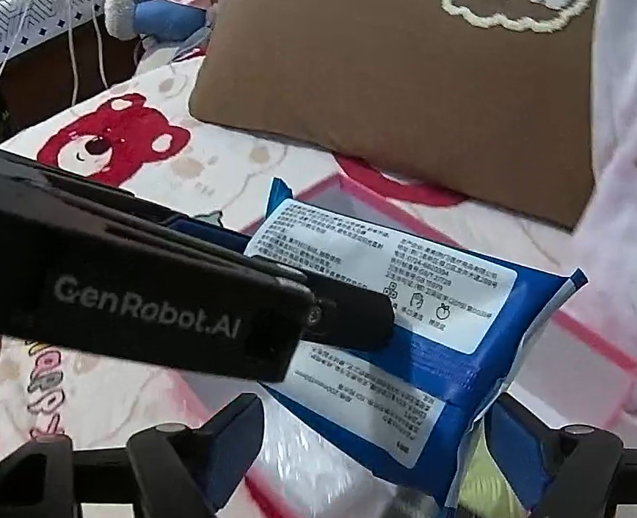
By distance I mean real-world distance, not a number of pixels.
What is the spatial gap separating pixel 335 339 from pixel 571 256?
1.077ft

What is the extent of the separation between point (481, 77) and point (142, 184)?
42.7 cm

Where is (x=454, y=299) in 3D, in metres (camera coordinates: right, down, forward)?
(0.041, 0.012, 0.160)

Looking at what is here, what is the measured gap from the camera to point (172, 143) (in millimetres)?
726

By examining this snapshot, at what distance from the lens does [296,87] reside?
2.077 feet

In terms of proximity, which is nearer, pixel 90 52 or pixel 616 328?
pixel 616 328

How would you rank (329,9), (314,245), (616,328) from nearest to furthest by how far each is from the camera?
1. (314,245)
2. (616,328)
3. (329,9)

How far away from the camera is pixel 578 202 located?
1.502ft

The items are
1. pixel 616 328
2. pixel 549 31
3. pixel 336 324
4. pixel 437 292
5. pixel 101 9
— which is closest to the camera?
pixel 336 324

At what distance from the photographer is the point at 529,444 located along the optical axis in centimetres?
10.3

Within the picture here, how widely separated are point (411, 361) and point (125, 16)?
3.871 ft

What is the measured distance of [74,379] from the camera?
1.523ft

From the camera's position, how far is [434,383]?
0.15m

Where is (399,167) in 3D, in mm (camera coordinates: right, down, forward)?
(87, -100, 587)

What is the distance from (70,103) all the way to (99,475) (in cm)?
133.9

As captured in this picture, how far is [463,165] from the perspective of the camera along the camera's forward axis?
0.53 metres

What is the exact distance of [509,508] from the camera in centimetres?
26.8

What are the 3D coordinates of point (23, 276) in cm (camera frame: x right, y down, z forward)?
(-4.4, 0.2, 7.4)

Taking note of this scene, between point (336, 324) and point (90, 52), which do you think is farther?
point (90, 52)

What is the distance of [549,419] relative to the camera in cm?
37.7

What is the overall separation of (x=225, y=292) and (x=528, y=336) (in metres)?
0.10

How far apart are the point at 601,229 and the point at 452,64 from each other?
0.22m

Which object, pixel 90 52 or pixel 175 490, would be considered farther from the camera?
pixel 90 52
